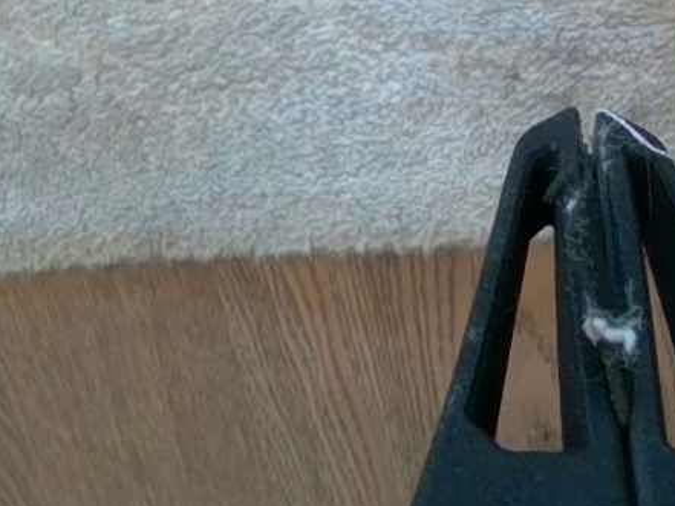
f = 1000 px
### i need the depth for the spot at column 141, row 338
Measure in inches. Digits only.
21.1

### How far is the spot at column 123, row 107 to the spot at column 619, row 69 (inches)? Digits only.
8.8

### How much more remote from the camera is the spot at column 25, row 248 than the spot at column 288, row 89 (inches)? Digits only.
2.7

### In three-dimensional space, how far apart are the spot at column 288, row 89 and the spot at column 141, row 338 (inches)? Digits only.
6.7

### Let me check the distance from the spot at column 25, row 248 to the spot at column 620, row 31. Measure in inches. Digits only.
12.0

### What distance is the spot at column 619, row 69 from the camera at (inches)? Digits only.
15.9

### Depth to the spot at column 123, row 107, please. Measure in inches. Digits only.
18.3

